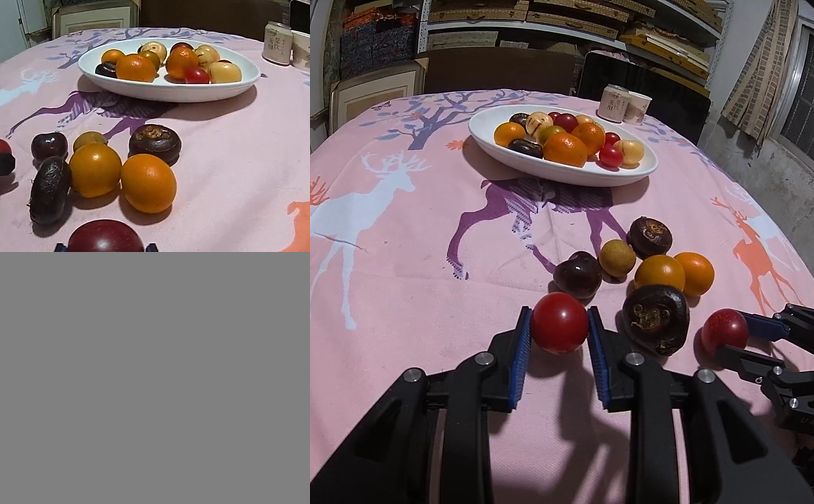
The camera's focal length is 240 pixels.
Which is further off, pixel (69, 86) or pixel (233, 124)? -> pixel (69, 86)
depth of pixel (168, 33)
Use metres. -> 0.643m
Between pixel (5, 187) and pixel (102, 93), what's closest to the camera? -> pixel (5, 187)
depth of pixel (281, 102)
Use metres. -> 0.304m
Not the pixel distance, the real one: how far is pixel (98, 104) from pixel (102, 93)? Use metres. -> 0.026m
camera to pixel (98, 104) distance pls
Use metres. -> 0.288m
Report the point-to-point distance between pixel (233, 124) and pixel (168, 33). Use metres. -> 0.475m
